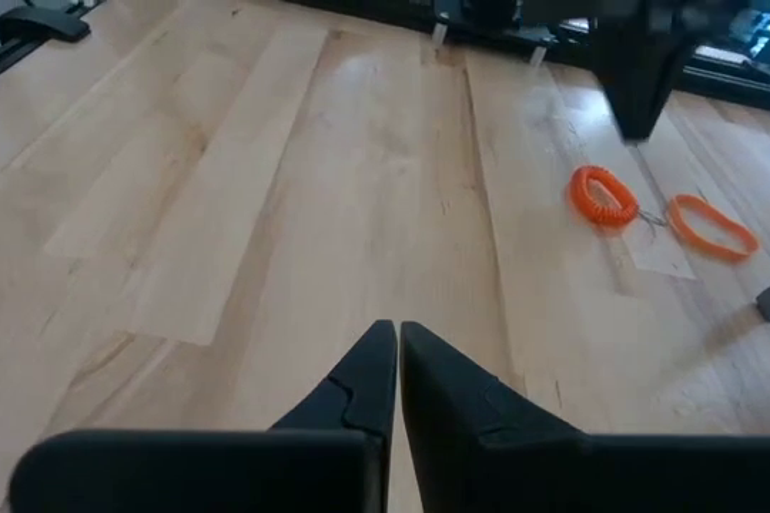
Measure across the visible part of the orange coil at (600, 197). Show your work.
Physical size ≈ 5.1 cm
Opposite edges: (573, 174), (628, 221)
Apparent size = sqrt((628 - 573)^2 + (221 - 174)^2) = 72 px
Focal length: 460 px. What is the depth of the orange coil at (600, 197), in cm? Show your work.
Depth = focal length * physical size / apparent size = 460 * 5.1 / 72 = 32.6 cm
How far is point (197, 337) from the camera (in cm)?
20.1
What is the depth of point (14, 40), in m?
0.338
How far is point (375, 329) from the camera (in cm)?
9.9
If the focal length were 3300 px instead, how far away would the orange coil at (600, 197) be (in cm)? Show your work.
Depth = focal length * physical size / apparent size = 3300 * 5.1 / 72 = 233.8 cm
